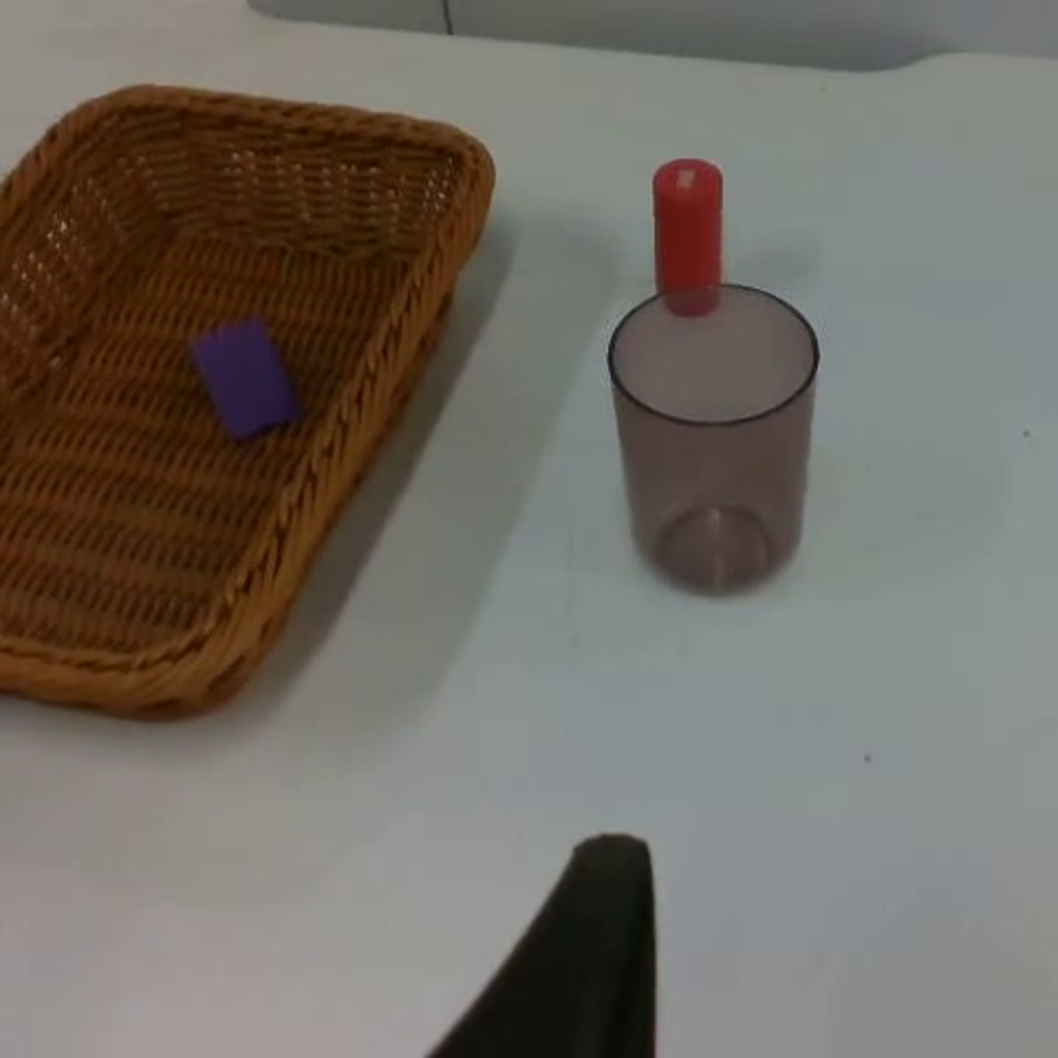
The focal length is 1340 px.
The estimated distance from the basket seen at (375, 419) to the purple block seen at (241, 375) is 8 centimeters.
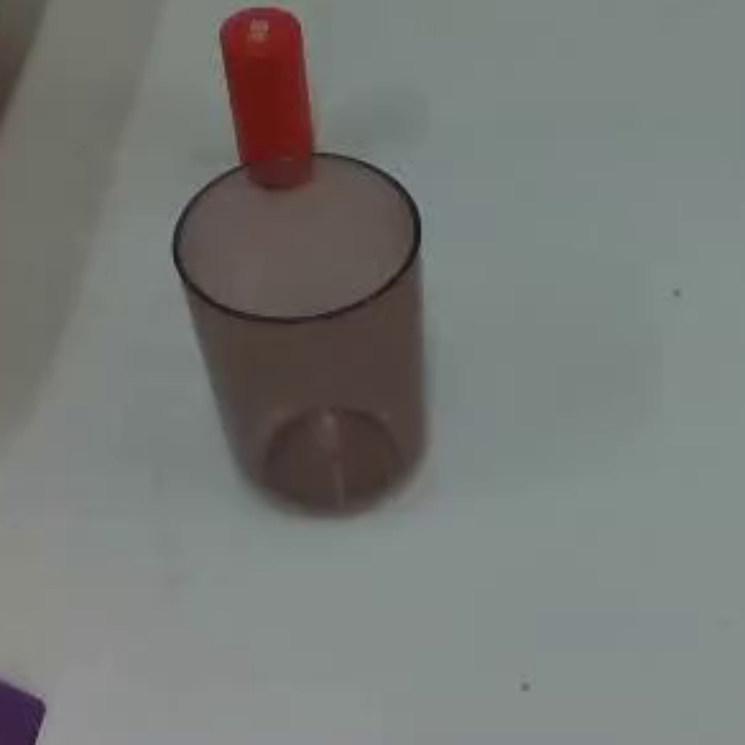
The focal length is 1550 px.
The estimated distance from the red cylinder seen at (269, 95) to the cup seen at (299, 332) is 17 centimeters.
